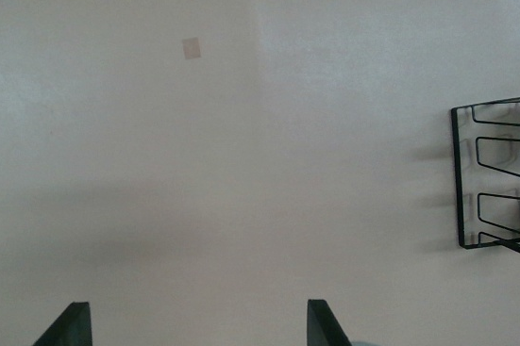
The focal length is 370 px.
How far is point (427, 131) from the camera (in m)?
0.562
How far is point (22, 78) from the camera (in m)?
0.553
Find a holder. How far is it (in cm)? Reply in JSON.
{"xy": [462, 180], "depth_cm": 57.2}
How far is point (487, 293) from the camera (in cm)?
59.7
